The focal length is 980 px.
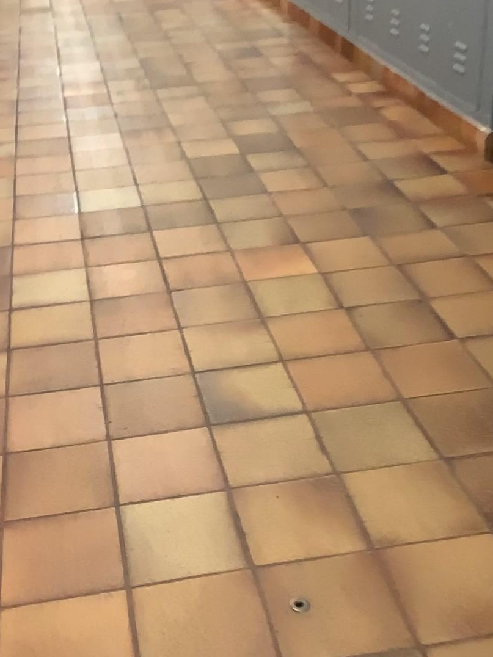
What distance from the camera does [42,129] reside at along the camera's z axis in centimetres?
454

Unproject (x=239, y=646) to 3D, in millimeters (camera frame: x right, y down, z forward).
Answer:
(-14, 566, 1793)

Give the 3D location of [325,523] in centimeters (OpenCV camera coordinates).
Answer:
(16, 40, 208)

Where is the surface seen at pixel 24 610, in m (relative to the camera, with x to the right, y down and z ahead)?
(-0.42, 0.53, 1.88)

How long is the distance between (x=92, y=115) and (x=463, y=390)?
2.81 metres

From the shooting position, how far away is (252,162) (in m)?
4.08

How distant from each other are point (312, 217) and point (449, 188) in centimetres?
59

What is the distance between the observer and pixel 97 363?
2.66 metres

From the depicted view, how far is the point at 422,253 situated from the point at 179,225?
866mm

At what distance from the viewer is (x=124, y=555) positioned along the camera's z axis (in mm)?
2004

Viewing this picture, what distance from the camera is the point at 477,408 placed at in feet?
8.00

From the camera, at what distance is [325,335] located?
277 centimetres

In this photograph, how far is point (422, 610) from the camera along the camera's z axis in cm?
186

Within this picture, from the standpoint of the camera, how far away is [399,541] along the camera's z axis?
2022 millimetres

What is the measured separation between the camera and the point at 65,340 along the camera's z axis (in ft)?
9.10
